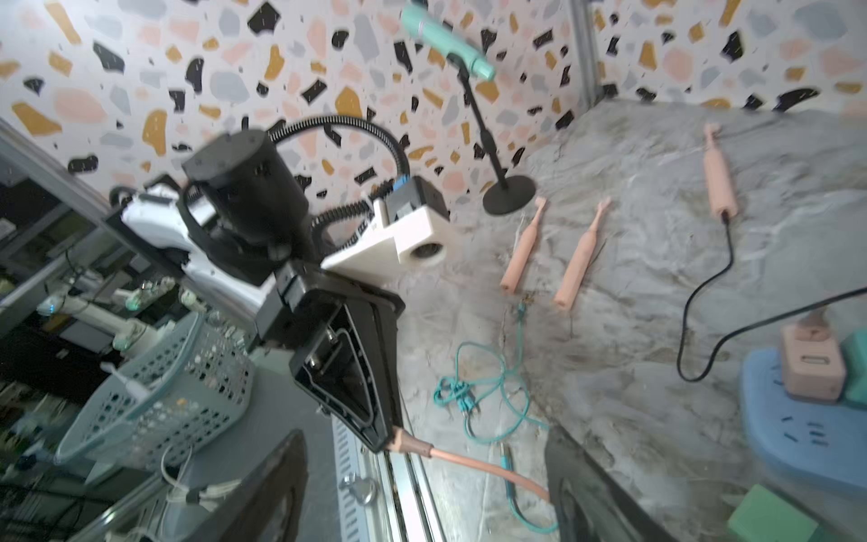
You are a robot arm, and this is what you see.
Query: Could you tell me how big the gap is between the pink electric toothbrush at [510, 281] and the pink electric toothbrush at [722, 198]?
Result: 22.6 centimeters
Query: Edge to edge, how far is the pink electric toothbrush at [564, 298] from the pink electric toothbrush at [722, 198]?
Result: 11.7 centimeters
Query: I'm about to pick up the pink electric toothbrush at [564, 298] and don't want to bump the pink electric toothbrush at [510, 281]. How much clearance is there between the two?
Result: 7.1 centimeters
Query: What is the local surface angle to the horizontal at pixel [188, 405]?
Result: 87°
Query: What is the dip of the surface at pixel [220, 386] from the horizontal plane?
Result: 85°
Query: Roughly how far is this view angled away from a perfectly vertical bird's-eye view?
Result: 53°
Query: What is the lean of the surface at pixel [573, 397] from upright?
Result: 90°
